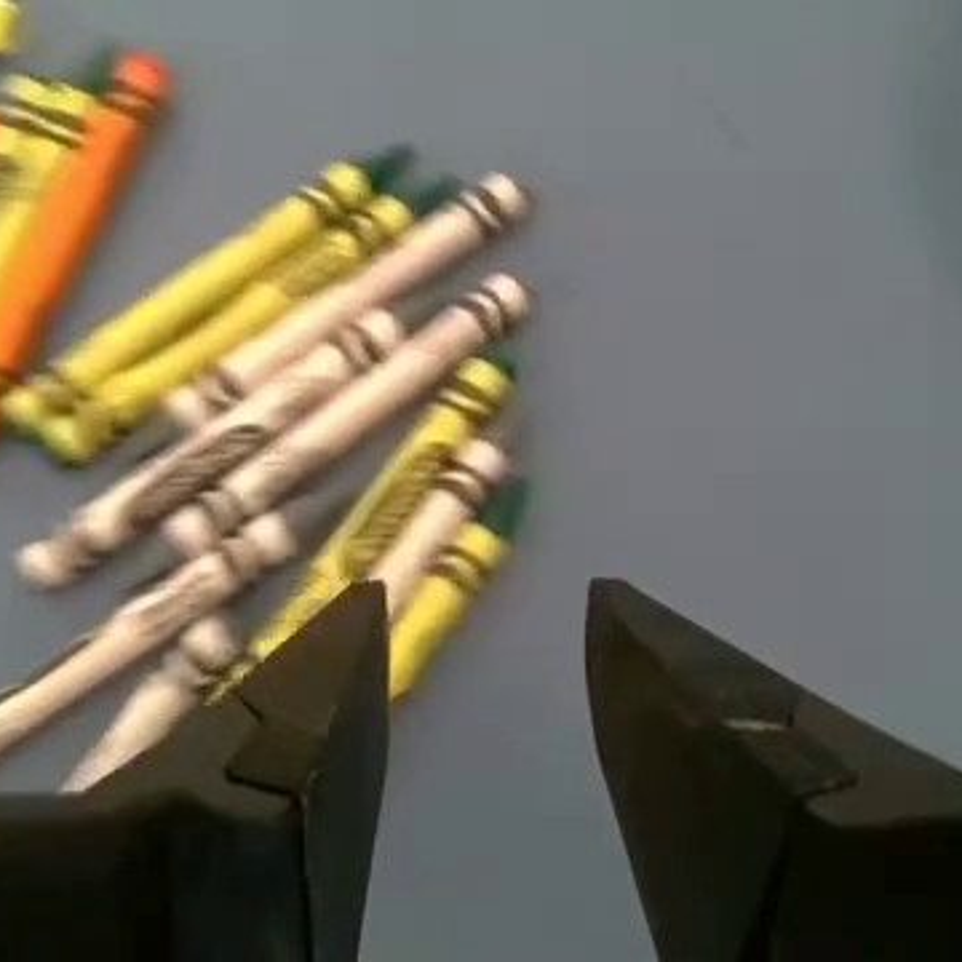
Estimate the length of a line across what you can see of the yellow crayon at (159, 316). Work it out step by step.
Real size ≈ 9.1 cm
Edge pixels: (11, 421), (400, 147)
Size in pixels = √((400 - 11)² + (421 - 147)²) = 476 px
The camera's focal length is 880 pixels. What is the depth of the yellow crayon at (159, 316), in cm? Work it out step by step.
Depth = focal length · real size / size in pixels = 880 · 9.1 / 476 = 16.8 cm
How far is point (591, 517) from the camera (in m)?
0.161
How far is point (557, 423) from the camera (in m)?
0.164
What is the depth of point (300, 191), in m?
0.172
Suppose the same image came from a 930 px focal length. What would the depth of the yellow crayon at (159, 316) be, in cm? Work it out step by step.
Depth = focal length · real size / size in pixels = 930 · 9.1 / 476 = 17.8 cm
